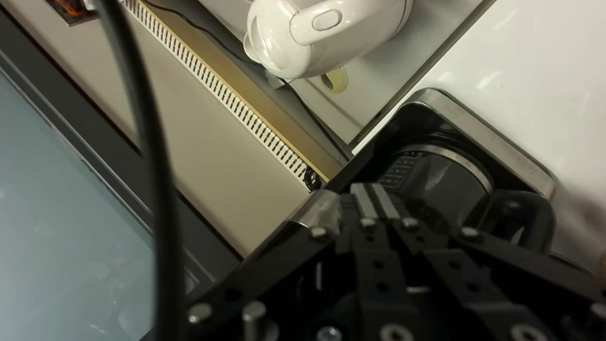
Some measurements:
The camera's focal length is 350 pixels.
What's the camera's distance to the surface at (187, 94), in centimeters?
About 79.3 cm
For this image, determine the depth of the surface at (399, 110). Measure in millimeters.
About 434 mm
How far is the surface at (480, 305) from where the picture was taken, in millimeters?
About 81 mm
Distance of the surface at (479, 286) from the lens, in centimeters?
About 9.0 cm
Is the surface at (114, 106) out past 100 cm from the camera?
No
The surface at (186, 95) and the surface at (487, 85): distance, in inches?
About 24.7 in
